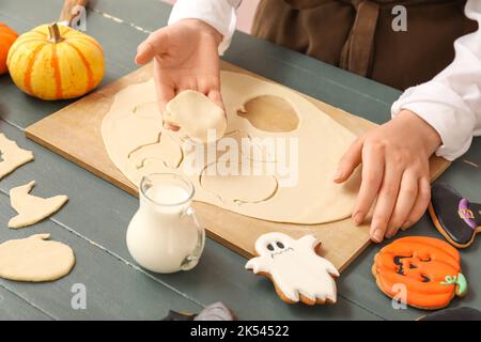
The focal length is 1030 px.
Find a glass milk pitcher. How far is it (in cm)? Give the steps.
Location: (166, 226)
Endpoints: (164, 173), (167, 273)
Apparent span = sqrt((167 - 164)**2 + (273 - 173)**2) = 100 px
True span ~ 10.7 cm
Depth = focal length * true span / apparent span = 1030 * 10.7 / 100 = 110.2 cm
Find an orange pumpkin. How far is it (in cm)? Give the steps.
Location: (56, 62)
Endpoints: (6, 61), (104, 65)
Apparent span = sqrt((104 - 6)**2 + (65 - 61)**2) = 98 px
True span ~ 12.8 cm
Depth = focal length * true span / apparent span = 1030 * 12.8 / 98 = 134.5 cm
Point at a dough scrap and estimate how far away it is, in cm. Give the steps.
Location: (234, 95)
Endpoints: (104, 119), (358, 181)
Apparent span = sqrt((358 - 104)**2 + (181 - 119)**2) = 261 px
True span ~ 33.7 cm
Depth = focal length * true span / apparent span = 1030 * 33.7 / 261 = 133.0 cm
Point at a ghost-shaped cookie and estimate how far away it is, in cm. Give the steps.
Location: (295, 268)
Endpoints: (255, 242), (336, 296)
Apparent span = sqrt((336 - 255)**2 + (296 - 242)**2) = 97 px
True span ~ 10.6 cm
Depth = focal length * true span / apparent span = 1030 * 10.6 / 97 = 112.6 cm
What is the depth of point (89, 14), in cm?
159.2
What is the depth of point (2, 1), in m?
1.594
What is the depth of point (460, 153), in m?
1.365
